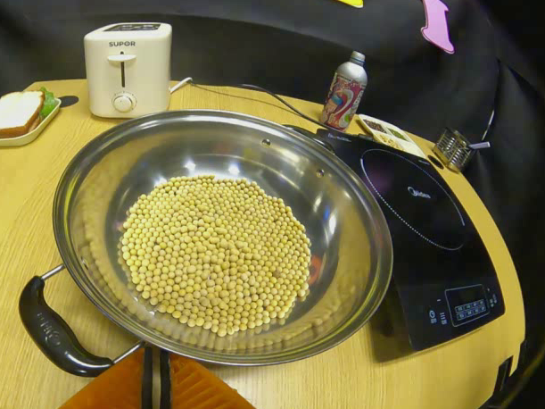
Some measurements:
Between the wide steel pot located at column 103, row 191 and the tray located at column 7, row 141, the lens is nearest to the wide steel pot.
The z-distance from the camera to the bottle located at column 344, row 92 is 0.48 m.
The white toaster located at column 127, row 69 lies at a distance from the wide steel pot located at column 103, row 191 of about 0.23 m.
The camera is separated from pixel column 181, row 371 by 0.10 m.
